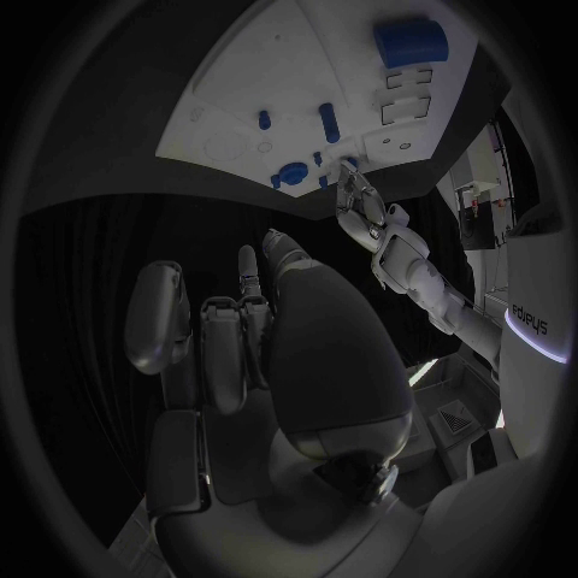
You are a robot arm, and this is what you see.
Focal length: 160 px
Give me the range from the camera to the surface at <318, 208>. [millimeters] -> 660 mm
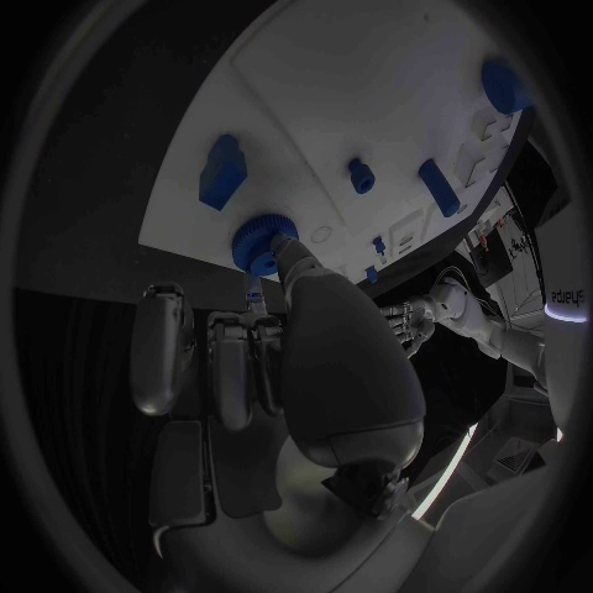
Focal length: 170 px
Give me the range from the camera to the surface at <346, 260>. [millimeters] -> 240 mm
